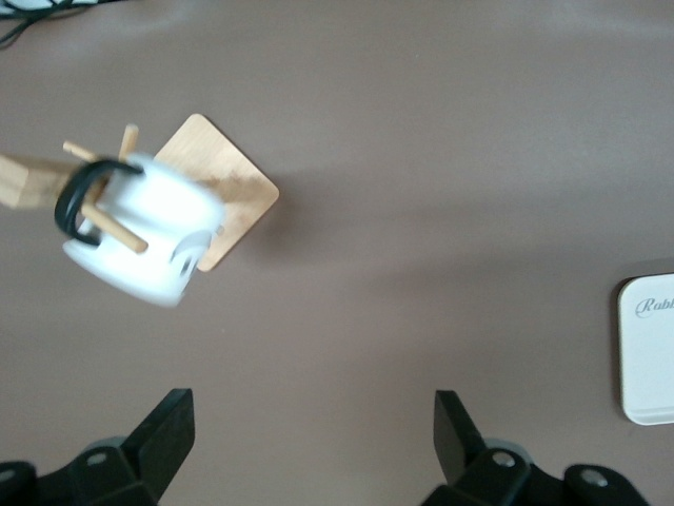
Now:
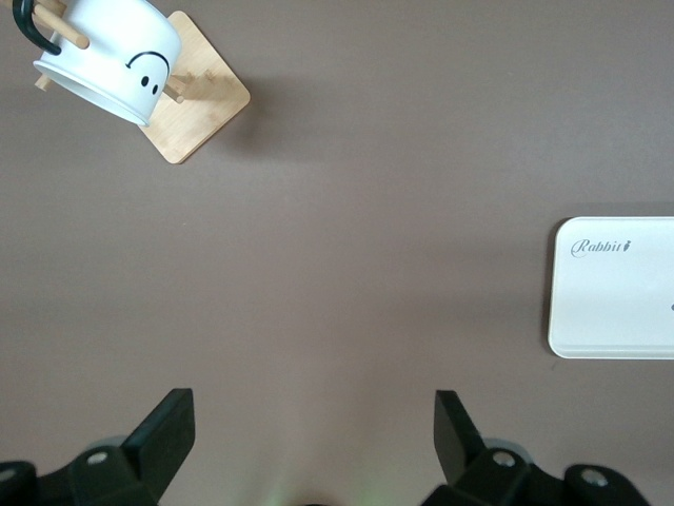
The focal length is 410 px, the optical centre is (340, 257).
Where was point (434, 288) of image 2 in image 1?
[494, 366]
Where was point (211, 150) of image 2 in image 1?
[241, 251]
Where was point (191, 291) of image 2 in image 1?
[237, 398]
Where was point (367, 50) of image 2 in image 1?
[396, 130]
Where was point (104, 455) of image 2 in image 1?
on the gripper
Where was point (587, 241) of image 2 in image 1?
[651, 300]
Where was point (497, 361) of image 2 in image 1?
[569, 433]
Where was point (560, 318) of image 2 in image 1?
[632, 382]
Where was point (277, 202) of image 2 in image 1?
[319, 298]
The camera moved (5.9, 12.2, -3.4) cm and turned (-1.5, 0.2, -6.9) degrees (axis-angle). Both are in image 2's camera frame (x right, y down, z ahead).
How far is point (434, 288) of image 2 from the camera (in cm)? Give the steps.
In image 1: (494, 366)
Lens distortion: small
Without the rotation = (494, 366) rotated by (1.5, -0.2, 6.9) degrees = (478, 372)
Shift in y = 372 - 288 = 84 px
Pixels from centre = 372 - 257 = 115 px
Depth = (focal length · move down - pixels from centre · move ahead) / shift = (410 · 12.2 - 115 · (-3.4)) / 84 = (5002 - (-391)) / 84 = 5393 / 84 = 64.2 cm
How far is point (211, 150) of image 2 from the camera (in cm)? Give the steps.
In image 1: (241, 251)
Lens distortion: small
Without the rotation = (241, 251) rotated by (1.5, -0.2, 6.9) degrees = (241, 228)
Shift in y = 228 - 150 = 78 px
Pixels from centre = 228 - 257 = -29 px
Depth = (focal length · move down - pixels from centre · move ahead) / shift = (410 · 12.2 - (-29) · (-3.4)) / 78 = (5002 - 98.6) / 78 = 4903.4 / 78 = 62.9 cm
